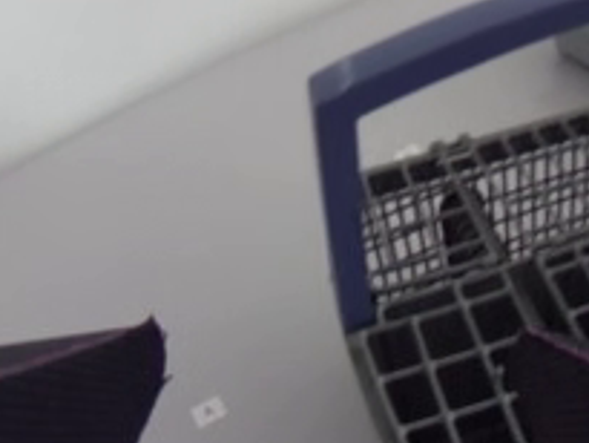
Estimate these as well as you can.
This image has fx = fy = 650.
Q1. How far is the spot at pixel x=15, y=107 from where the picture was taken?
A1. 0.601 m

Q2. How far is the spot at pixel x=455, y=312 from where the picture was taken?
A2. 0.208 m

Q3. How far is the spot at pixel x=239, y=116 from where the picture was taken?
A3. 0.569 m

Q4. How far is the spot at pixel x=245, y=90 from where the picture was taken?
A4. 0.603 m

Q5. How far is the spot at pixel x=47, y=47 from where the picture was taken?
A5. 0.585 m

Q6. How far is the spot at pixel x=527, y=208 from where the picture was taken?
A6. 0.260 m

